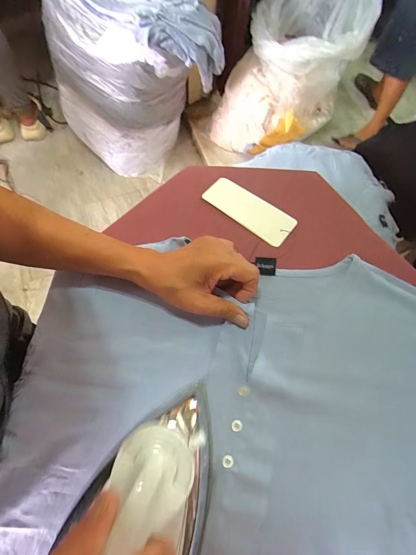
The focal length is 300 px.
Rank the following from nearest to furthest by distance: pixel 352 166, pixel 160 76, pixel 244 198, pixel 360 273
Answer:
pixel 360 273 → pixel 244 198 → pixel 352 166 → pixel 160 76

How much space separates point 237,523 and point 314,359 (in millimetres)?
164

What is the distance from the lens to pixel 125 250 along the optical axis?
323 millimetres

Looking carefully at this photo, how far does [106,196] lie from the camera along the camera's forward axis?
137.7 centimetres

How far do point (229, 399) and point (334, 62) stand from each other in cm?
124.1

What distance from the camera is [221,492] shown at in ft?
0.899

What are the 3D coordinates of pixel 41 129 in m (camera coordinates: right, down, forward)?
(-0.817, -0.727, 1.480)

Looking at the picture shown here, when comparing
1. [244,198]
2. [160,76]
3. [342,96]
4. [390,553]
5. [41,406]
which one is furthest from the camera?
[342,96]

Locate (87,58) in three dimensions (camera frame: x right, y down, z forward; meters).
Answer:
(-0.411, -0.744, 1.027)

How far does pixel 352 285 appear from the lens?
344mm

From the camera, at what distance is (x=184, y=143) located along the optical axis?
1465 mm

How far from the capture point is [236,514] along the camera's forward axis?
0.877ft

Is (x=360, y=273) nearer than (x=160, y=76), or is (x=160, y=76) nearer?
(x=360, y=273)

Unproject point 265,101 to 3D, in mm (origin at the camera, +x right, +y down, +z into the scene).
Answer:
(224, -684, 1173)

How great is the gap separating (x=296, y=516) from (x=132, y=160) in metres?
1.389

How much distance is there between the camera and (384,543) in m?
0.255

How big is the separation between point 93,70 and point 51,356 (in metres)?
1.116

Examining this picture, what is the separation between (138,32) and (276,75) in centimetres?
51.8

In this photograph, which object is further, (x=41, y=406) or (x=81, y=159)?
(x=81, y=159)

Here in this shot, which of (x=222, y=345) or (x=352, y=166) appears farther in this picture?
(x=352, y=166)

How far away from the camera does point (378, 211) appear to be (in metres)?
0.623

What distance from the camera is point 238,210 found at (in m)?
0.394

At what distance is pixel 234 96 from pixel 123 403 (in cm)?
138.0
